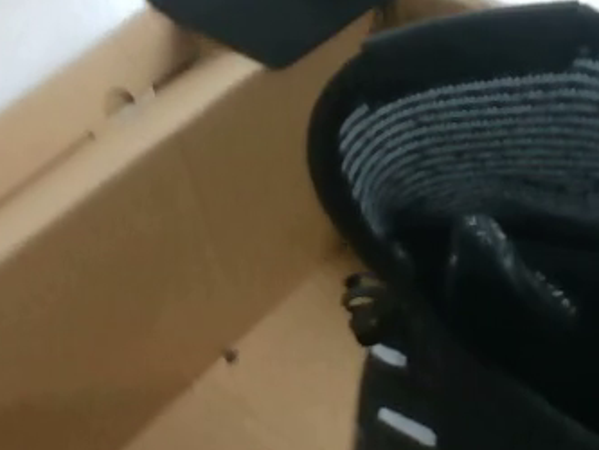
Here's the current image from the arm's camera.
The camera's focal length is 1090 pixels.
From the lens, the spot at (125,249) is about 45.1 centimetres away.
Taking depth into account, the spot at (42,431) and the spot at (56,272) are 7.3 centimetres apart.
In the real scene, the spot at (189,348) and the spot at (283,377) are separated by 4.5 centimetres, point to point.
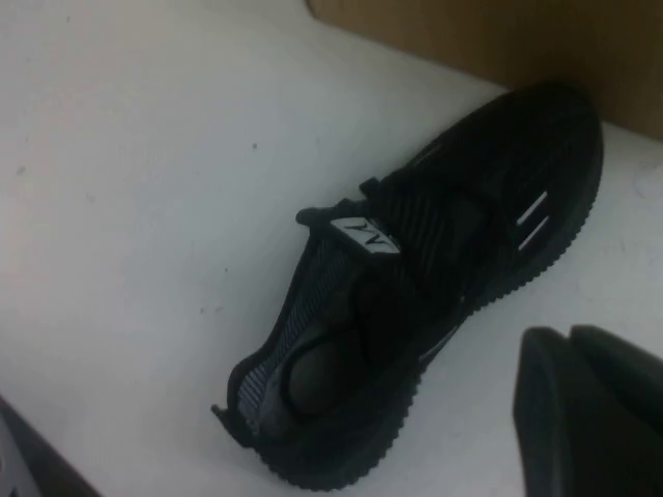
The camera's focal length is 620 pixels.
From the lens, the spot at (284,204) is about 42.5 centimetres away.
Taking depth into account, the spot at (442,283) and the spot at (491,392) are 7.5 centimetres apart.
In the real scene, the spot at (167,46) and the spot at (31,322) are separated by 24.7 centimetres, point to point.
